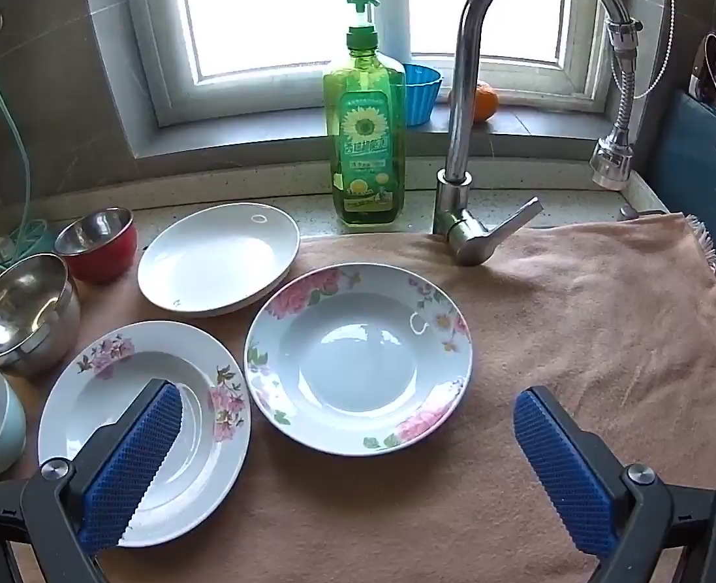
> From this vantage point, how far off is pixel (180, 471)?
0.259m
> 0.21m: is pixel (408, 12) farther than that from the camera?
Yes
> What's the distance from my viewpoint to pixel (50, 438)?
0.254m
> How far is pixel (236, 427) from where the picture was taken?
0.271m
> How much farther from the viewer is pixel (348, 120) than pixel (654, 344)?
0.083m
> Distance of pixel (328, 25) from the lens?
0.523m
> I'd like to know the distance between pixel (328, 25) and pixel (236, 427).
0.568m
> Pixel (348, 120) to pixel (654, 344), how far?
0.397m
